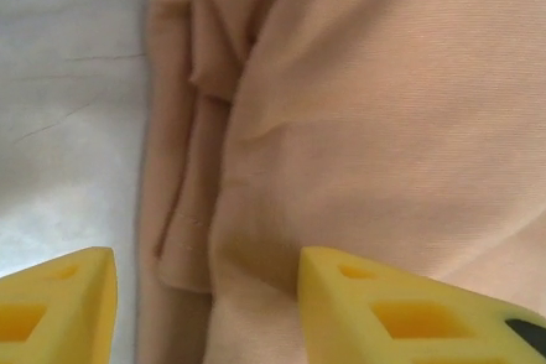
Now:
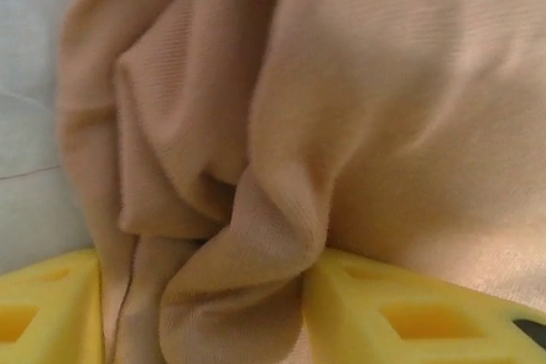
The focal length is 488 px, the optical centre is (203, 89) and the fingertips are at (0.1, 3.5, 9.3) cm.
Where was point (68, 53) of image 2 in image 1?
out of view
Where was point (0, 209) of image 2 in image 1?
[116, 80]
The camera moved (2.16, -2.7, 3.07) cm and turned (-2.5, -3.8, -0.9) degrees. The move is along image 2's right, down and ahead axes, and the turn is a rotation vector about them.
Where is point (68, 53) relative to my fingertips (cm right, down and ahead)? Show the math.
In image 1: out of view, so can't triangulate
Depth ≈ 7.7 cm
Right of the camera = (x - centre x) × depth / focal length = (68 - 203) × 7.7 / 488 = -2.1 cm
Down from the camera = (y - centre y) × depth / focal length = (53 - 89) × 7.7 / 488 = -0.6 cm
From the fingertips = (right, down, depth) - fingertips = (-2.1, -0.6, 7.7) - (0.1, 3.5, 9.3) = (-2.2, -4.1, -1.6) cm
Between the fingers? no
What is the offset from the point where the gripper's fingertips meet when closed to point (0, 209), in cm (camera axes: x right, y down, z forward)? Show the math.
In image 1: (116, 80)
Lens distortion: small
With the camera's turn undone = (116, 80) rotated by (2.5, 3.8, 0.9) degrees = (149, 58)
Shift in y = 58 - 209 = -151 px
Pixels from centre = 58 - 89 = -31 px
Depth = (focal length × move down - pixels from centre × move ahead) / shift = (488 × (-2.7) - (-31) × 3.07) / (-151) = (-1317.6 - (-95.17)) / (-151) = -1222.43 / (-151) = 8.1 cm
Right of the camera = (x - centre x) × depth / focal length = (0 - 203) × 8.1 / 488 = -3.4 cm
Down from the camera = (y - centre y) × depth / focal length = (209 - 89) × 8.1 / 488 = 2.0 cm
From the fingertips = (right, down, depth) - fingertips = (-3.4, 2.0, 8.1) - (0.1, 3.5, 9.3) = (-3.5, -1.5, -1.2) cm
Between the fingers? no
